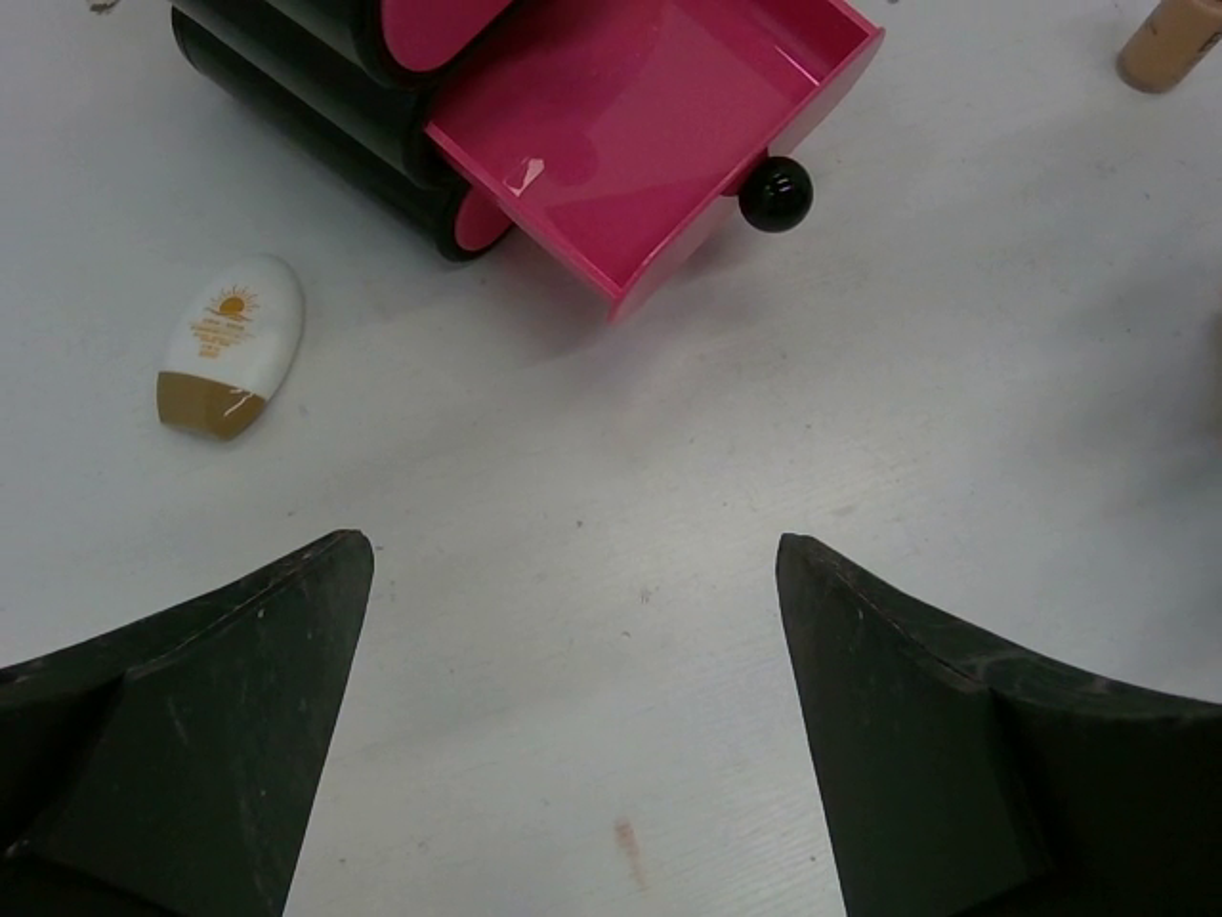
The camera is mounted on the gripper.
width of the black knob at (778, 191) in scene (m): 0.029
the black knob at (778, 191) observed depth (m): 0.304
